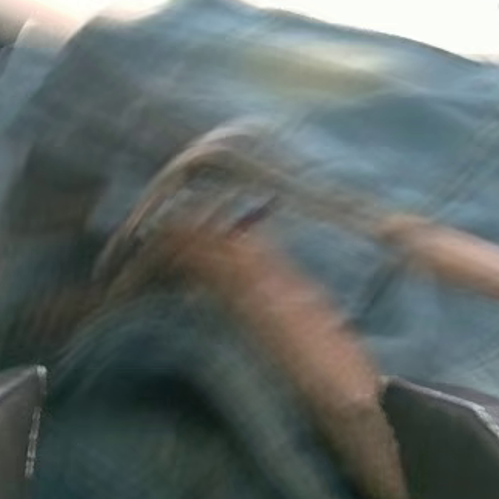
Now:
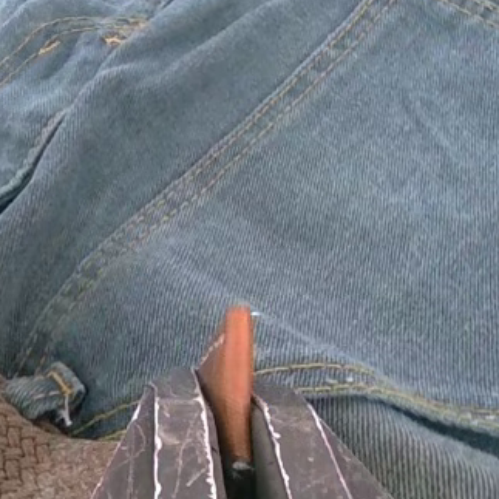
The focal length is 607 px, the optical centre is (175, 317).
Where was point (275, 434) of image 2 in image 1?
on the gripper
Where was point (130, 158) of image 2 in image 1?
[419, 320]
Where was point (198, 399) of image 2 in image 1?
on the gripper
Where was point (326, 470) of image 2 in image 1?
on the gripper
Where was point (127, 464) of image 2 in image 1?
on the gripper
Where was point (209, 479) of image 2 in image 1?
on the gripper
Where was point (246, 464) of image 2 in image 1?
on the gripper
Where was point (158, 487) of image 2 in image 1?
on the gripper
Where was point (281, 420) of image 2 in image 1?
on the gripper
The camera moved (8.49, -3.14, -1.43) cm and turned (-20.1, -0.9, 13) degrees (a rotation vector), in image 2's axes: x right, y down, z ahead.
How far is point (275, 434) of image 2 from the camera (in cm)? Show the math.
Same point in image 1: it moves with the camera, so can't triangulate
Depth ≈ 7.6 cm
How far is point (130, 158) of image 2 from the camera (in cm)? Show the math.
Same point in image 1: (419, 320)
Lens distortion: small
Corrected for the turn = (419, 320) rotated by (20.1, 0.9, -13) degrees = (419, 36)
Disparity in x = 419 - 130 = 289 px
Pixels from centre = 419 - 175 = 244 px
Depth = (focal length * move right - pixels from centre * move ahead) / disparity = (607 * 8.49 - 244 * (-1.43)) / 289 = (5153.43 - (-348.92)) / 289 = 5502.35 / 289 = 19.0 cm
